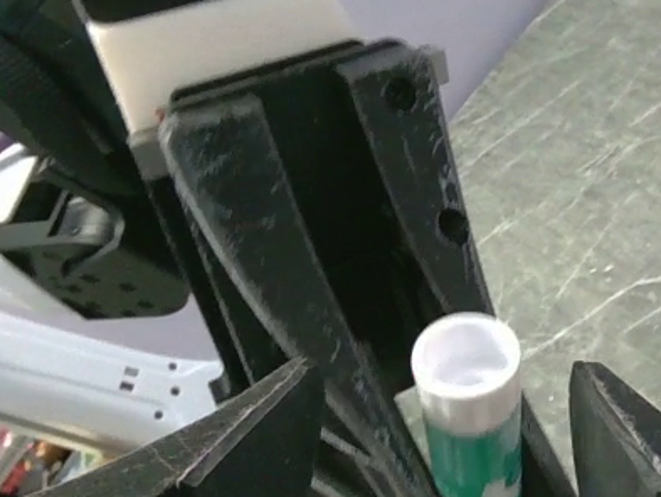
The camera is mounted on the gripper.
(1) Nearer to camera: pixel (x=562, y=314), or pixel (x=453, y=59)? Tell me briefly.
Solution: Pixel (x=562, y=314), by the look of it.
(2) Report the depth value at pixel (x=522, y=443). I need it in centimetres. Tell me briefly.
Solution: I'd estimate 15.4 cm.
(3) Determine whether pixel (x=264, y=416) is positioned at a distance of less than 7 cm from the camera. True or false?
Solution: False
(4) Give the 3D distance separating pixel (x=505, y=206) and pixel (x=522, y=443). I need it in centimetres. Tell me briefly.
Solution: approx 49.5 cm
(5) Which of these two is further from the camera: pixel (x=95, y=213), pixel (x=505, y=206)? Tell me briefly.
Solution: That's pixel (x=505, y=206).
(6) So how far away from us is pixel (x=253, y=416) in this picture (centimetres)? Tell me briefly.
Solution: That's 11.2 cm.
